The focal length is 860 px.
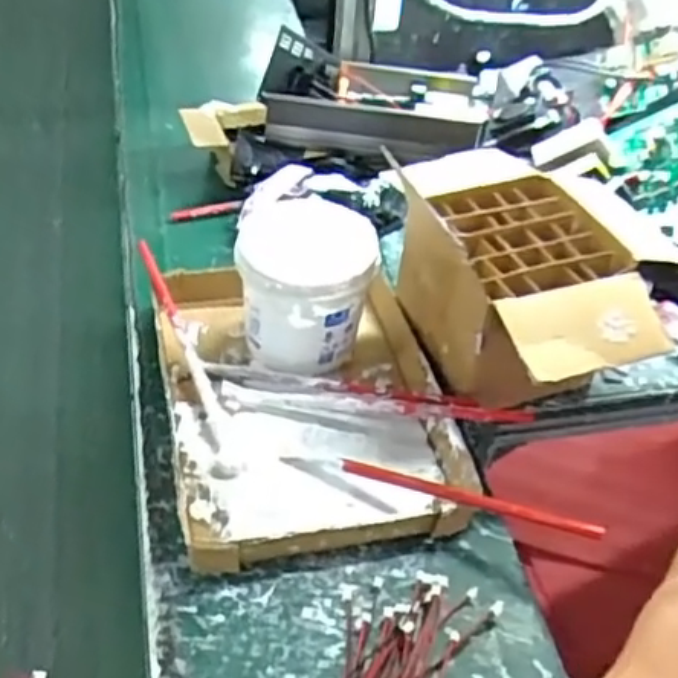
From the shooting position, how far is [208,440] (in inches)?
28.79

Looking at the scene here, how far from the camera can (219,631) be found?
24.35 inches

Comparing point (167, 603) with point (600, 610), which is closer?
point (167, 603)

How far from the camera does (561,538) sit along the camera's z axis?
4.103 ft

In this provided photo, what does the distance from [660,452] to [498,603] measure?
2.404 ft

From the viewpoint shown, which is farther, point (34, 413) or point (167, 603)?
point (34, 413)

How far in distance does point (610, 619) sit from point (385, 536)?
623 mm

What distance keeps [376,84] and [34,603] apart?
0.709 meters

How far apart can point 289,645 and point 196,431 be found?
0.207 meters

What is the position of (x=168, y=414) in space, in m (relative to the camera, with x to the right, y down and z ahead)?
(-0.150, 0.067, 0.754)

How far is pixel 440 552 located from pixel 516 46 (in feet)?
2.720

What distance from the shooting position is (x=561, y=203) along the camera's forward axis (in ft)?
2.580

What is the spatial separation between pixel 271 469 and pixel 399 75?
0.552m

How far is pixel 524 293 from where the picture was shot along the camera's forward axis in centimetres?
71.1

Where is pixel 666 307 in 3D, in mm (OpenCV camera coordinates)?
(331, -32, 877)

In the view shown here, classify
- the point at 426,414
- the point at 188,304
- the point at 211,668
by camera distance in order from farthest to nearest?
1. the point at 188,304
2. the point at 426,414
3. the point at 211,668

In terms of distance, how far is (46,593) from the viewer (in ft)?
2.073

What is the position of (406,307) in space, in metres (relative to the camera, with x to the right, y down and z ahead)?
(0.068, -0.031, 0.863)

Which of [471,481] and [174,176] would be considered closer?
[471,481]

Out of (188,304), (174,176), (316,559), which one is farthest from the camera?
(174,176)

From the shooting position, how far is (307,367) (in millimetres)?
794

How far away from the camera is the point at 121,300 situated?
90.5 centimetres

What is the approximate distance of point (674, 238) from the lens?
91.1cm
